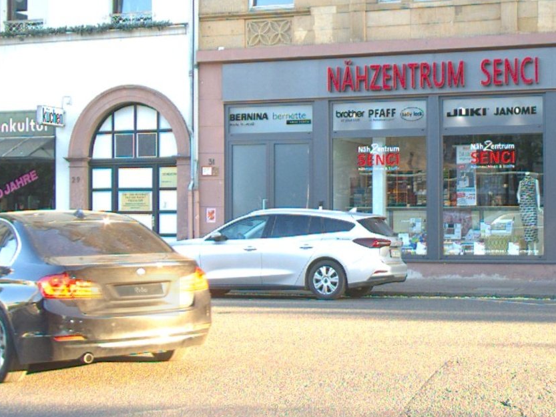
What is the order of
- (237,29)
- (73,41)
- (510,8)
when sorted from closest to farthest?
(510,8) → (237,29) → (73,41)

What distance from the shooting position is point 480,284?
2028 cm

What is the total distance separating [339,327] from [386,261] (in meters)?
4.99

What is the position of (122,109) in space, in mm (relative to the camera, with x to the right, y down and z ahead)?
(-3486, -2137, 24734)

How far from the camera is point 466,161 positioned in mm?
22111

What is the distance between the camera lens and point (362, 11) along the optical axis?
2220 centimetres

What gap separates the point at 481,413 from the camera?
291 inches

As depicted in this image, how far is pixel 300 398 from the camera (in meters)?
8.34

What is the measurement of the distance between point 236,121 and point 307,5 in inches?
112

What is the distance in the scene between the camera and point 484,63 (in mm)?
21124

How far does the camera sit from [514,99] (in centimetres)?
2109

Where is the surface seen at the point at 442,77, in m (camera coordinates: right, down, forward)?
(3.30, -2.52, 21.48)

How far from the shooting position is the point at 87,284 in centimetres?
886

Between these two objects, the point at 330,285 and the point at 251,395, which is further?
the point at 330,285

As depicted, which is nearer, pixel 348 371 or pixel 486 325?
pixel 348 371

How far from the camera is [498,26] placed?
2111 cm

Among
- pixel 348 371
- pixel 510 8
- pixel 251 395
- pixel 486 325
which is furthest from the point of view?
pixel 510 8

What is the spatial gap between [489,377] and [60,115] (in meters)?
17.4

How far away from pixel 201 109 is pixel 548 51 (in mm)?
7606

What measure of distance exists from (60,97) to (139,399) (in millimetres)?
17357

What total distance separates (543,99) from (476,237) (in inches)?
119

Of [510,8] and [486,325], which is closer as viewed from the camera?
[486,325]

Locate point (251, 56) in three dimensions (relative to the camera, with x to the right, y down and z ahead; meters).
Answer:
(-0.57, -3.07, 22.99)
